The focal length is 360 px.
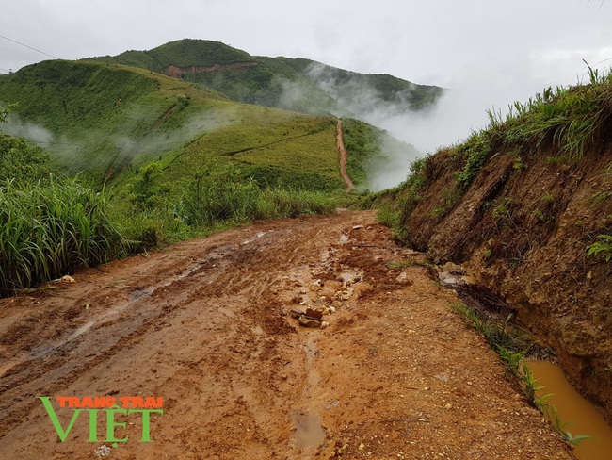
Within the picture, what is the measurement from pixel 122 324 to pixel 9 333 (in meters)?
1.07

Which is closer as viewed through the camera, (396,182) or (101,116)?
(396,182)

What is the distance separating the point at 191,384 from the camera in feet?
10.8

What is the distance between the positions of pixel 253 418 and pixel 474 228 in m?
4.48

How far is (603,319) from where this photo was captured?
2896mm

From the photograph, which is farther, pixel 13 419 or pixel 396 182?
pixel 396 182

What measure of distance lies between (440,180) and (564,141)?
390 cm

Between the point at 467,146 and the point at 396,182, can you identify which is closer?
the point at 467,146

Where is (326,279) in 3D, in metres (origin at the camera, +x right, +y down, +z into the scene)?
(0.35, 0.87, 6.37)

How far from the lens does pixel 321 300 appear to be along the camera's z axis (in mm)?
5430

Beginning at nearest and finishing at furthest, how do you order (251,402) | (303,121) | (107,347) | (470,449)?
(470,449) < (251,402) < (107,347) < (303,121)

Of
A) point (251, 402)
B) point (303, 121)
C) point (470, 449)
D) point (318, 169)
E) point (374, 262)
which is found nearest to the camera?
point (470, 449)

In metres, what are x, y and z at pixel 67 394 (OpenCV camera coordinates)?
(-1.99, 1.37, 3.03)

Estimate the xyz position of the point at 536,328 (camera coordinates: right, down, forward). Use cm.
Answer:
(236, 101, 373)

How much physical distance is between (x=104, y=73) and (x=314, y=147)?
4985cm

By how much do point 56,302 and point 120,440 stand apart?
2.91 meters

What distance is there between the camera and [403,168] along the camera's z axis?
4734cm

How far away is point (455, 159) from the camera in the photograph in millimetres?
7875

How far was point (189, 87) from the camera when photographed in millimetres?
67188

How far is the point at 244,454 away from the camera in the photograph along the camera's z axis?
8.43 ft

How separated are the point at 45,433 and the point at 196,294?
9.59 feet

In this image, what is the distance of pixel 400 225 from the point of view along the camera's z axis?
9664 mm

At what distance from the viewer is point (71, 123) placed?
60.2 m
